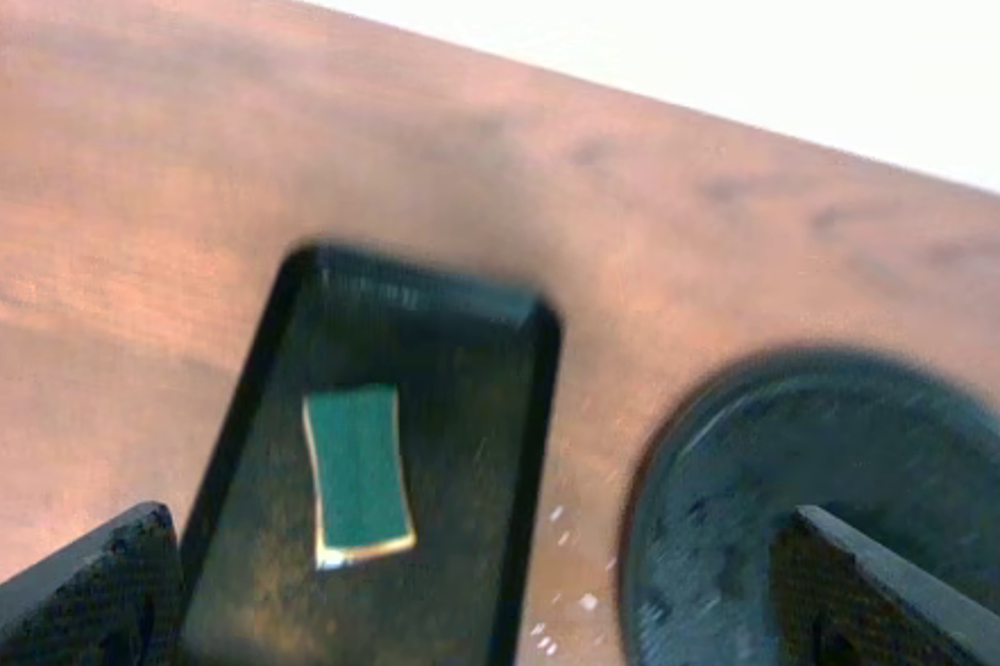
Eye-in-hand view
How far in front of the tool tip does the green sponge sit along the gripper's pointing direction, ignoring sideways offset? Approximately 11.0 inches
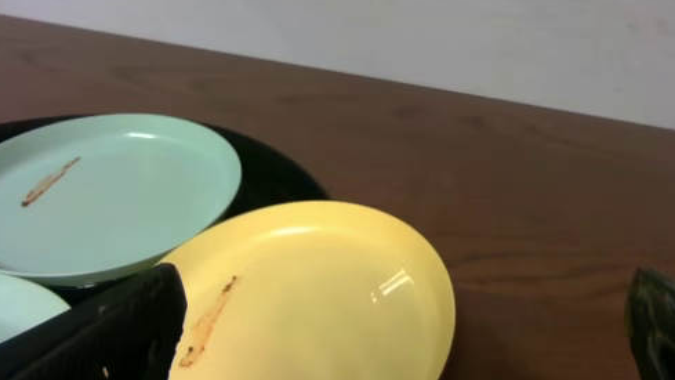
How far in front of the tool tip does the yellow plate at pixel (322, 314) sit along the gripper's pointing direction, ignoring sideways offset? Approximately 5.0 inches
